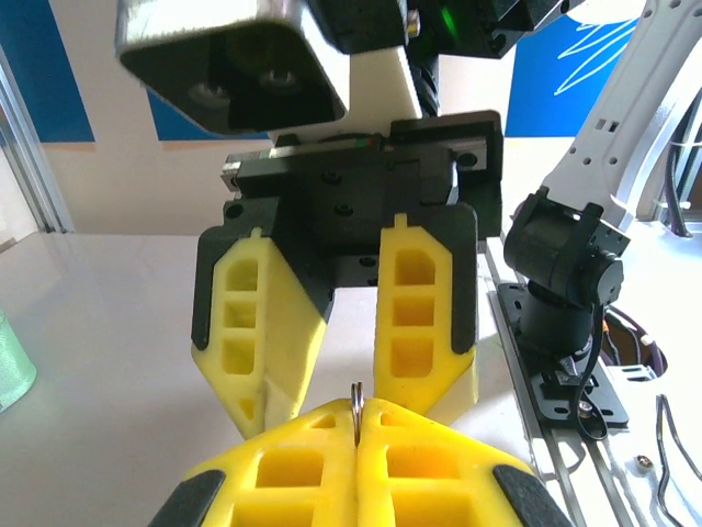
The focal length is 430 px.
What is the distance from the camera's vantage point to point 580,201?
0.34 metres

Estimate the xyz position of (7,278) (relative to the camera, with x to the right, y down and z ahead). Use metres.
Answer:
(-0.469, 0.021, 0.581)

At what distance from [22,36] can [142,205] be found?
0.951 feet

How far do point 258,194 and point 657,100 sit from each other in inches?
12.44

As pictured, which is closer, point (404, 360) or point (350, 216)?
point (404, 360)

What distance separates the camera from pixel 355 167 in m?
0.13

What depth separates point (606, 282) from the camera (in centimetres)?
32.9

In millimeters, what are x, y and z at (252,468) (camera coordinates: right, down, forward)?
(-15, 32, 67)

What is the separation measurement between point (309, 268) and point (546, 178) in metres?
0.28

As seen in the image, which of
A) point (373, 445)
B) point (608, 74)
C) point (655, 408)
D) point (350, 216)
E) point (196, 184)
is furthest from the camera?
point (196, 184)

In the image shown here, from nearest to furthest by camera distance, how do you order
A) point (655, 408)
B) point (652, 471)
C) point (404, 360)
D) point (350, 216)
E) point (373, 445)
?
point (373, 445)
point (404, 360)
point (350, 216)
point (652, 471)
point (655, 408)

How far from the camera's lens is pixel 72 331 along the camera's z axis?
47.5 cm

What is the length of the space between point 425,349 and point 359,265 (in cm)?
6.3

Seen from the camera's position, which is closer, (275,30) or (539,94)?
(275,30)

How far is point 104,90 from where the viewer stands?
0.66 meters

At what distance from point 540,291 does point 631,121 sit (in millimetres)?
151

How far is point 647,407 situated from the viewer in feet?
1.17

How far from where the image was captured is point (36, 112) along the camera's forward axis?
69.0cm

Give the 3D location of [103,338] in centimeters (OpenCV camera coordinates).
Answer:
(-26.8, 8.2, 46.2)

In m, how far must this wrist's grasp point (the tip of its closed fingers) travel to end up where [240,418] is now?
0.04

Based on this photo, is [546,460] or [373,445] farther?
[546,460]

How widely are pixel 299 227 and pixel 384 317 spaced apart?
0.05 metres

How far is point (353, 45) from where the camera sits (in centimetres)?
9.8

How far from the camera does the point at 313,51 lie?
0.09 m

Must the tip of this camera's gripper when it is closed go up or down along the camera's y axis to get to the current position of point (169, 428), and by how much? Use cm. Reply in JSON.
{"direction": "down", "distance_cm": 10.4}

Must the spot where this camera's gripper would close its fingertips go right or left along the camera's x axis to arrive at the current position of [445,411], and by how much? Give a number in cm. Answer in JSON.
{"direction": "right", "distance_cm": 2.3}

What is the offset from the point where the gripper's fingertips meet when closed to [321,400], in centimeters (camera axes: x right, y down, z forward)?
(-2.8, 8.6, 28.5)
